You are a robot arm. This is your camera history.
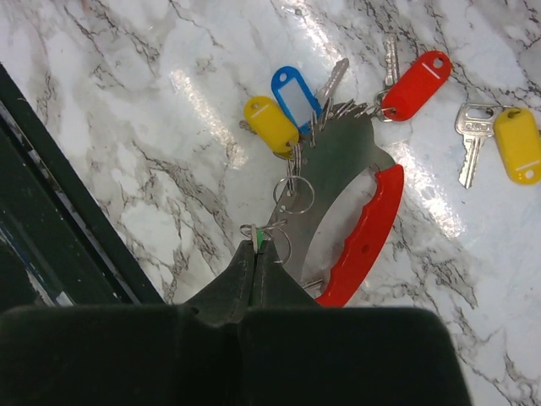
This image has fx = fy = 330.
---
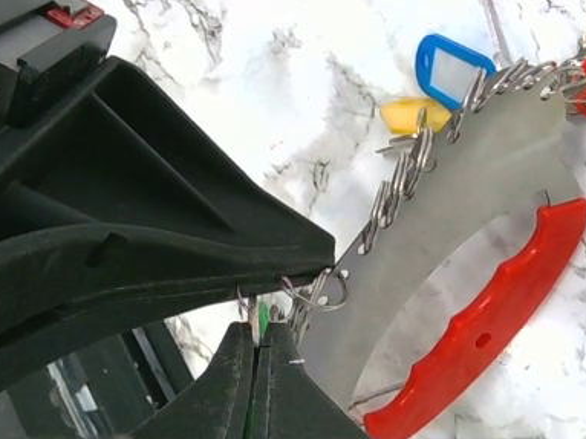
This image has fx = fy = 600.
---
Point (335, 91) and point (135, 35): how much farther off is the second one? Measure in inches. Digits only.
2
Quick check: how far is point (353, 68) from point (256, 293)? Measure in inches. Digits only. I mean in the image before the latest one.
7
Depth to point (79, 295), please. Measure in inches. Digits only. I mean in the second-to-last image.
12
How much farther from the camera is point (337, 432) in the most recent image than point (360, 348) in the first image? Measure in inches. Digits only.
2
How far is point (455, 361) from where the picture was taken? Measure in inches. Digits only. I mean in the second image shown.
9
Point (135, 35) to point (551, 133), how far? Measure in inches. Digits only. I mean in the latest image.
9
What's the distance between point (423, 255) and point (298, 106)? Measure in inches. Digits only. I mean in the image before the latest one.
5
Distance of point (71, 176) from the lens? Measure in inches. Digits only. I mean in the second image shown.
5
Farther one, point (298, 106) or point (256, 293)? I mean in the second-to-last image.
point (298, 106)
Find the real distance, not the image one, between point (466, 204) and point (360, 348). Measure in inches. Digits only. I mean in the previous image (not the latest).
9
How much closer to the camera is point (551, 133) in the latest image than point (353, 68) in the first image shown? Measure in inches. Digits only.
1
